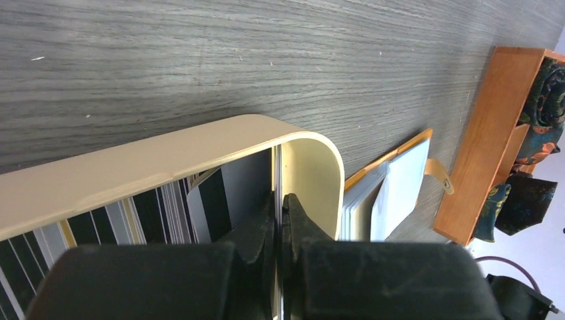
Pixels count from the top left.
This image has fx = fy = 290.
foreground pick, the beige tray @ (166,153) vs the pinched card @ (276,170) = the beige tray
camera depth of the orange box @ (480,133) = 36.4 centimeters
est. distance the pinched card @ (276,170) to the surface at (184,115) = 4.8 centimeters
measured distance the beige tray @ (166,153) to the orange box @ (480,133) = 39.5 centimeters
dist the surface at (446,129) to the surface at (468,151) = 7.9 centimeters
